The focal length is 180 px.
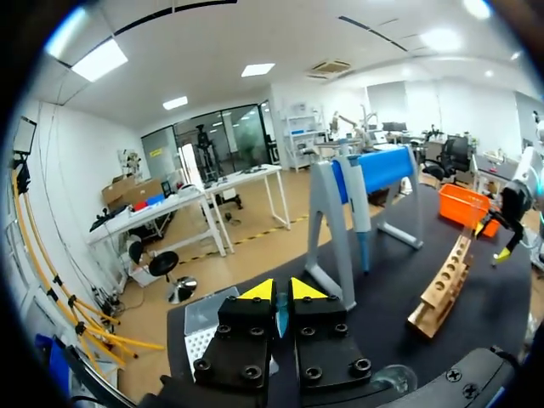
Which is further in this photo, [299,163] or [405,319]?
[299,163]

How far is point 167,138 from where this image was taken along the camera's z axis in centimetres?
438.7

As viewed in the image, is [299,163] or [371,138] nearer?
[371,138]

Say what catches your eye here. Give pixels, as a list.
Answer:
- tray (201, 327)

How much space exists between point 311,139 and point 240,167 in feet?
7.992

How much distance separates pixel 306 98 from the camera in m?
4.345

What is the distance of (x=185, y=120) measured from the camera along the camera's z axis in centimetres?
444.5

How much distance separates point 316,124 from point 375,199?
3339 millimetres

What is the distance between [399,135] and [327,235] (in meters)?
4.421

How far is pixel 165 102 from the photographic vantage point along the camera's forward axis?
3002mm

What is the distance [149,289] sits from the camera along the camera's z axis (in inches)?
56.81

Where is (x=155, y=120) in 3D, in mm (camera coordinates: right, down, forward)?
(-3756, -2762, 3868)

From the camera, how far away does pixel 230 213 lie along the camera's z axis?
290.2cm

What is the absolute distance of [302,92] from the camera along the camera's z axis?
425.0cm

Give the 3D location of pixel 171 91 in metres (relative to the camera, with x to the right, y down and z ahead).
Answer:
(-2.281, -2.523, 2.581)

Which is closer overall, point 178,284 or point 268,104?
point 178,284

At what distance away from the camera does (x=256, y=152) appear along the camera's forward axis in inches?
223.60

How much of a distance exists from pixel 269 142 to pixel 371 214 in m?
4.638
